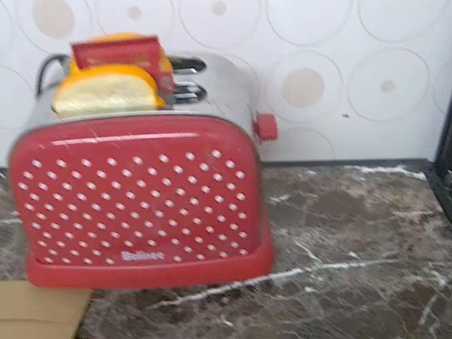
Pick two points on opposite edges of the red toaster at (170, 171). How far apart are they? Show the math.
Actual span ≈ 23.6 cm
Edges: (12, 184), (259, 164)
Span in the image = √((259 - 12)² + (184 - 164)²) = 248 px
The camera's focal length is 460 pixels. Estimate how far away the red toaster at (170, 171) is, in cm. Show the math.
Depth = focal length × actual span / span in the image = 460 × 23.6 / 248 = 43.8 cm
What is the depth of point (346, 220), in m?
0.557
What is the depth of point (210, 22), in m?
0.596
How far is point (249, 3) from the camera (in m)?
0.576
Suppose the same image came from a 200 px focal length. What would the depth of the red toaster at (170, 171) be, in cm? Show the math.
Depth = focal length × actual span / span in the image = 200 × 23.6 / 248 = 19.0 cm
